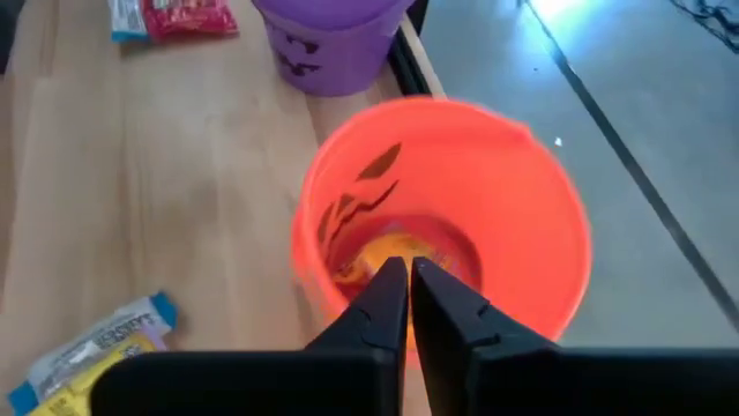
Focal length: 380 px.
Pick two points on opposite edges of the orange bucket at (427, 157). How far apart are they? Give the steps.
Physical span ≈ 14.6 cm
Edges: (299, 204), (588, 226)
Span in pixels = √((588 − 299)² + (226 − 204)²) = 290 px
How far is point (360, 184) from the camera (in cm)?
25.2
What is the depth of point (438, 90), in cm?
36.7
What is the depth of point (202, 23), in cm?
36.6
